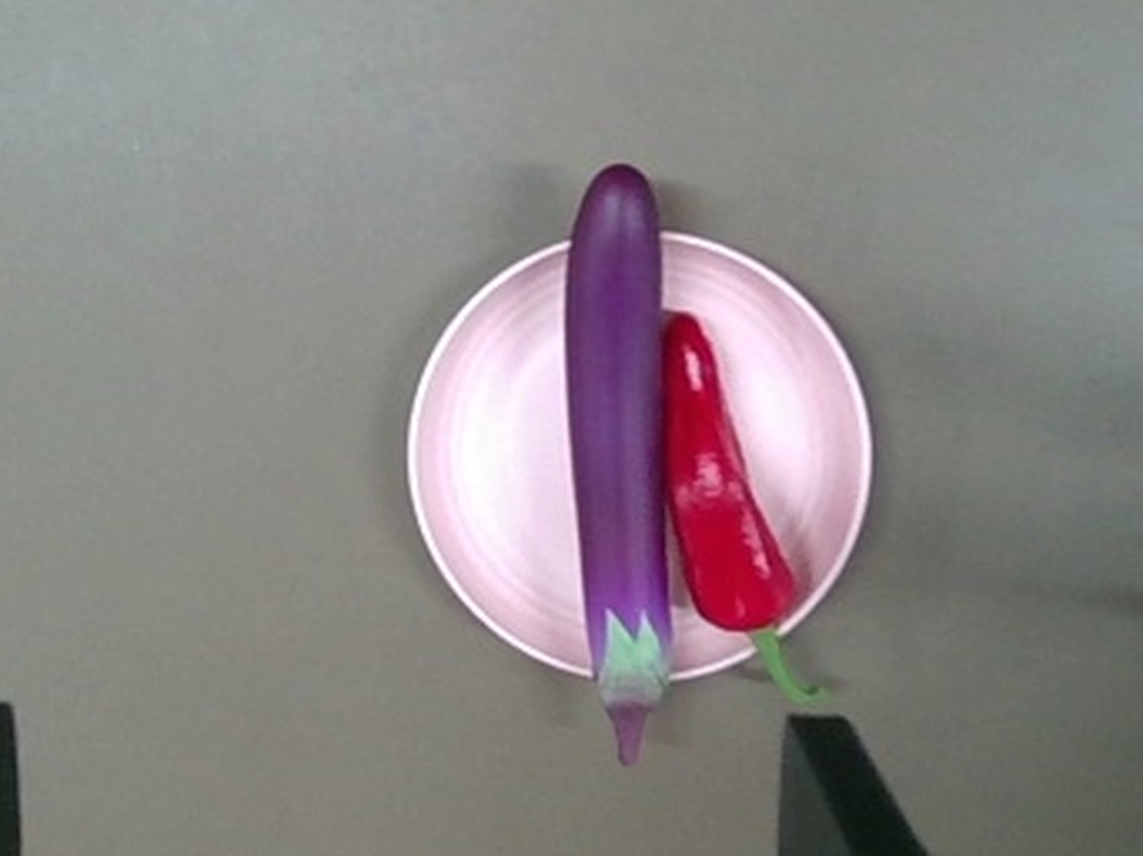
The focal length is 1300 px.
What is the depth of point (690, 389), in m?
0.541
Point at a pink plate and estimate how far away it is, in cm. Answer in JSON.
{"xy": [489, 409], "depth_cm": 57.7}
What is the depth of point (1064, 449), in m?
0.567
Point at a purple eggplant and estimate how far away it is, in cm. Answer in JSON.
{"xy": [616, 252], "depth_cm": 51.4}
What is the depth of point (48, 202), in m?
0.599
